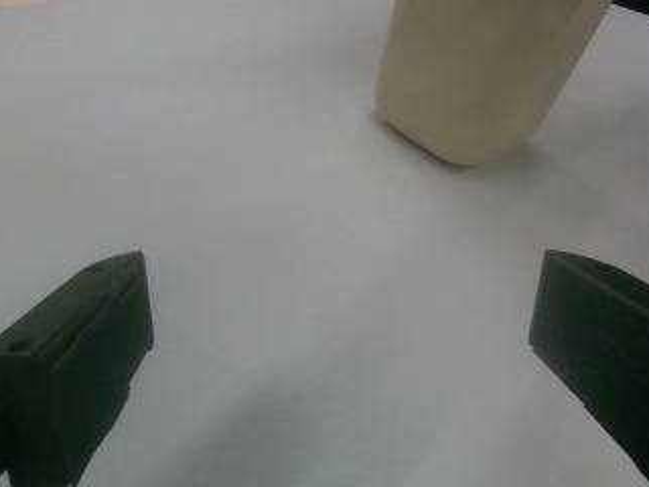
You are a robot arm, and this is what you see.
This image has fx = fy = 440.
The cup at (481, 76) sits 204 millimeters from the camera.
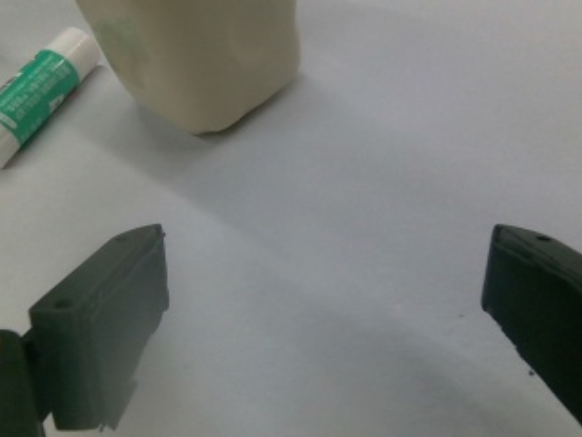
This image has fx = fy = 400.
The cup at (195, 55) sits 158 millimeters from the camera.
